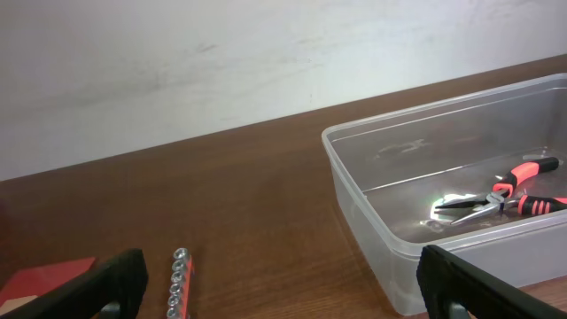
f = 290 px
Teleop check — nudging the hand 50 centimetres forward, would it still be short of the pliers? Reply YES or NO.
NO.
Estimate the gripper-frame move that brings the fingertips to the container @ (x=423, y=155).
17.5 centimetres to the right / 8.1 centimetres down / 25.5 centimetres forward.
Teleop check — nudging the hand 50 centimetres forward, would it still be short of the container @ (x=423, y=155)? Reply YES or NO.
NO.
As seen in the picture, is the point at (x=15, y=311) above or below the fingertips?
Below.
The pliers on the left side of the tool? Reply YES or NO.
NO.
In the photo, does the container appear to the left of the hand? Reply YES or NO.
NO.
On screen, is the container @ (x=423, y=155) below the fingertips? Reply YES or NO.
NO.
